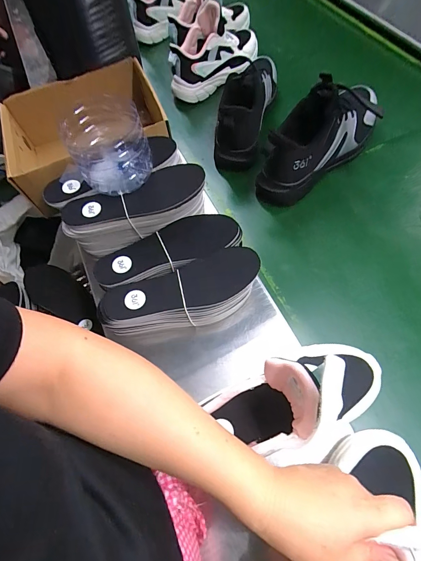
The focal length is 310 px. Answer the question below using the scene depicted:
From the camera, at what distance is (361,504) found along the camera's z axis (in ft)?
0.721

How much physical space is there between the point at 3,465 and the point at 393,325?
455 mm

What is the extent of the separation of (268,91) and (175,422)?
604 millimetres

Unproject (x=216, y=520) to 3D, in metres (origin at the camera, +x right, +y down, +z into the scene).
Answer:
(0.008, 0.324, 0.425)

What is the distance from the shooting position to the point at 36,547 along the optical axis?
13.1 cm

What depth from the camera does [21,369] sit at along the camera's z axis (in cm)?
19.8

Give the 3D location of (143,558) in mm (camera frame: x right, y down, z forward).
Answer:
(-42, 175, 198)

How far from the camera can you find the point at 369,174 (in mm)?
558

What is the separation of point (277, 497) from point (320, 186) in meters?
0.487

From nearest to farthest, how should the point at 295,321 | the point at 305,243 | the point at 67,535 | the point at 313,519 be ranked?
the point at 67,535
the point at 313,519
the point at 295,321
the point at 305,243

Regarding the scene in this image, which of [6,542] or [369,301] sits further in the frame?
[369,301]

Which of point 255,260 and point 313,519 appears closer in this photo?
point 313,519

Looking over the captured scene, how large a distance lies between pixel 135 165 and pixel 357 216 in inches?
14.30

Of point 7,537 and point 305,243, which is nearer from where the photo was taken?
point 7,537

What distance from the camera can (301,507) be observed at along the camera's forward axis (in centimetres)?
21.7

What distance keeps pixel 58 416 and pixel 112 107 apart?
0.389m

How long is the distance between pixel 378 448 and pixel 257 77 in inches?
23.15

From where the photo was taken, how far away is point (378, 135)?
0.593 m

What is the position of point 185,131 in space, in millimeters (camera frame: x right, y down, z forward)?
(-56, -331, 697)

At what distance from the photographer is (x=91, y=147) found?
1.488 ft

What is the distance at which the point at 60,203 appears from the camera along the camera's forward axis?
45.2 centimetres

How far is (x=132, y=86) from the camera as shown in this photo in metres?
0.578

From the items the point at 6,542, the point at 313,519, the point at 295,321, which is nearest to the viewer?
the point at 6,542
